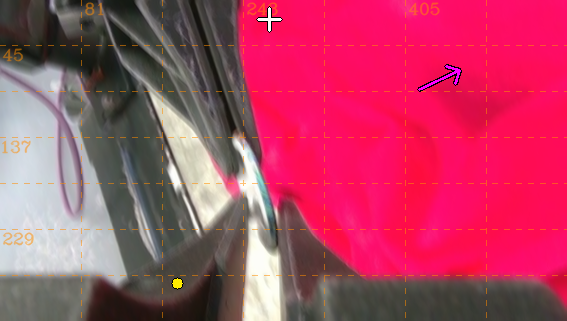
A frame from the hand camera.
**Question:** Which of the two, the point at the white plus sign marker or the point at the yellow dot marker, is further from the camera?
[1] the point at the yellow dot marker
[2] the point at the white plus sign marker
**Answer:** [2]

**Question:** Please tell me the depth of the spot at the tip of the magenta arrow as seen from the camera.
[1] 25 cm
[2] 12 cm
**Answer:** [1]

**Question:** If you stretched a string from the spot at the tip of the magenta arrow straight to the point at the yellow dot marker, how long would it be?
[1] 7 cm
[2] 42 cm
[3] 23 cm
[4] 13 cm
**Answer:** [3]

